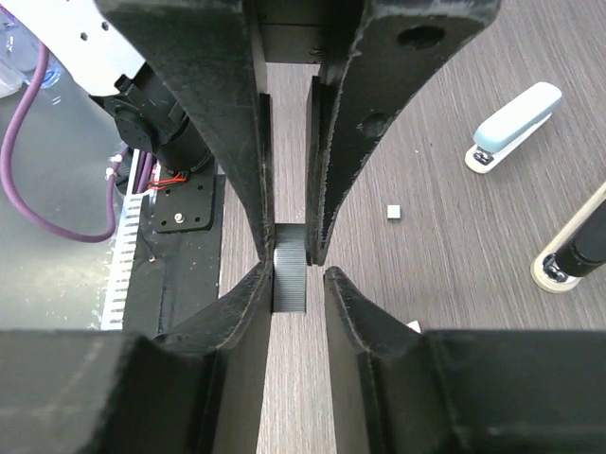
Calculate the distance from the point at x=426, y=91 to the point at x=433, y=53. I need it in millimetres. 397
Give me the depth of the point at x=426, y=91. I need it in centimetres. 42.6
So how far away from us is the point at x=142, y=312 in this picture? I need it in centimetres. 38.2
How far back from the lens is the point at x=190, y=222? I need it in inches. 16.0
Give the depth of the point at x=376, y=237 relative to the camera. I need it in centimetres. 36.8
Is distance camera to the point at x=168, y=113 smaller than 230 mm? Nope.
